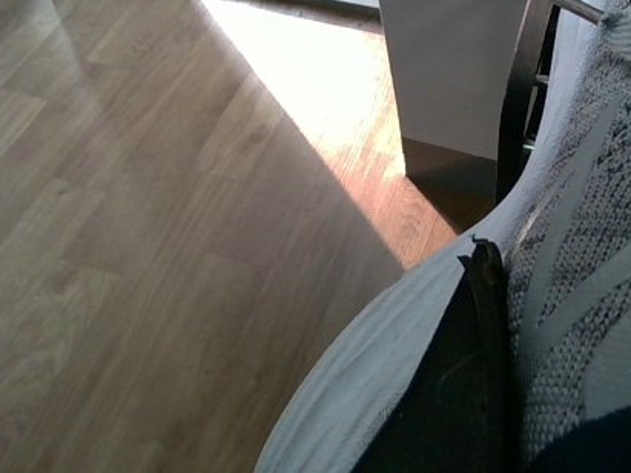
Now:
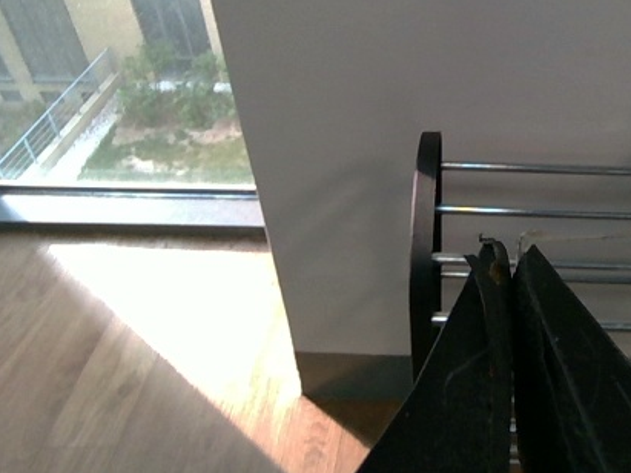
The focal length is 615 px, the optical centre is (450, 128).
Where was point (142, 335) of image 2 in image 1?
[273, 93]
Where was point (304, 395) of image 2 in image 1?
[407, 176]
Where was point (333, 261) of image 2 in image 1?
[444, 59]
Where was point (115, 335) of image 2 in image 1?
[251, 88]
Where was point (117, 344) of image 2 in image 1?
[252, 97]
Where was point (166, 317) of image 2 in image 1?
[295, 80]
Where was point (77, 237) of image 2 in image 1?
out of view
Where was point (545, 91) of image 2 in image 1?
out of view
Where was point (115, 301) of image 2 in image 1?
[254, 58]
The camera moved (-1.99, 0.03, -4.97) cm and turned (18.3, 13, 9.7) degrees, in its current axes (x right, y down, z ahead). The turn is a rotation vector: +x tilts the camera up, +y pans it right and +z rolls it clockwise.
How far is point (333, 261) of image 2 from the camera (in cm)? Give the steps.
In image 1: (444, 59)
Lens distortion: small
Without the rotation = (444, 59) rotated by (-18.3, -13, -9.7) degrees = (305, 273)
Disparity in x = 305 − 333 = -28 px
Pixels from centre = 305 − 450 = -145 px
Depth = (focal length × move right − pixels from centre × move ahead) / disparity = (615 × (-1.99) − (-145) × (-4.97)) / (-28) = (-1223.85 − 720.65) / (-28) = -1944.5 / (-28) = 69.4 cm
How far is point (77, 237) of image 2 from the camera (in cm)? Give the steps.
In image 1: out of view, so can't triangulate
Estimated depth ≈ 116.3 cm
